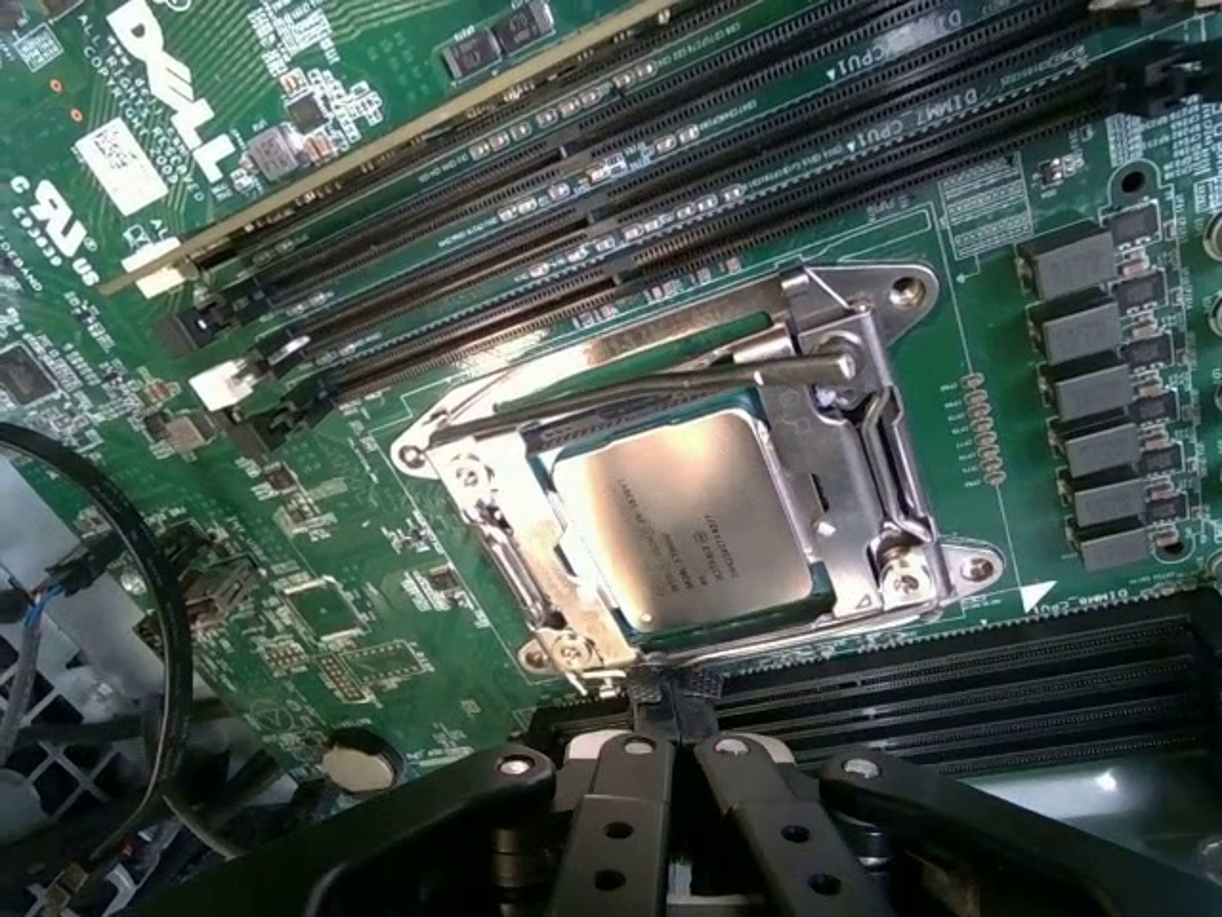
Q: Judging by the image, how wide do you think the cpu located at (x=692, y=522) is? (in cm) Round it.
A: Approximately 4 cm.
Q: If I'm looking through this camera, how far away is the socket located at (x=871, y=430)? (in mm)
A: Approximately 126 mm.
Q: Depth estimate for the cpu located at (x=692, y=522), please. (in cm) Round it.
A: Approximately 14 cm.
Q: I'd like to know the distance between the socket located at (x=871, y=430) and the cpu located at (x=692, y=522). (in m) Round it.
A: Approximately 0.04 m.
